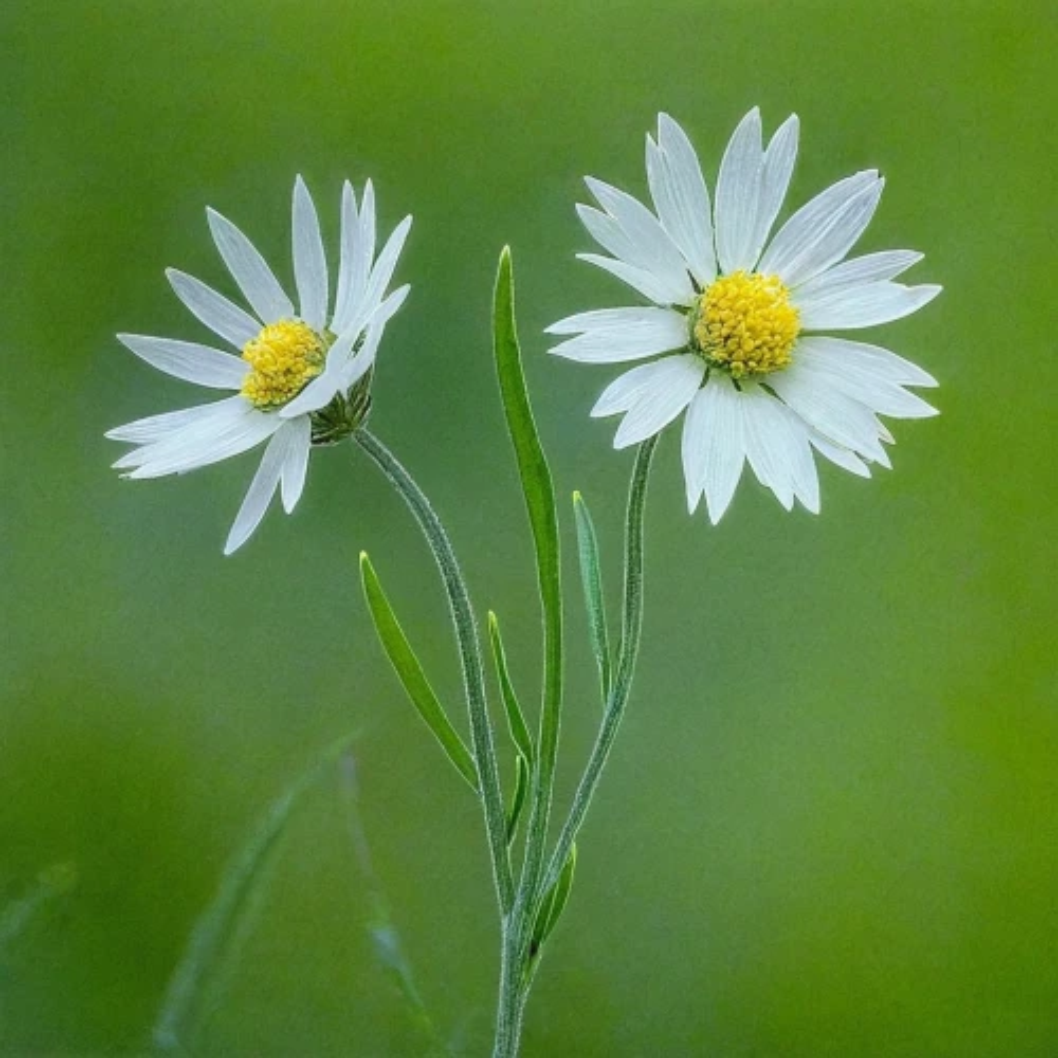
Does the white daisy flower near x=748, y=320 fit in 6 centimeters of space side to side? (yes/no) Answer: Yes
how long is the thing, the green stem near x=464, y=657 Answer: ~4.5 centimeters
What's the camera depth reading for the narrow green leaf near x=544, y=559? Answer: ~18.0 centimeters
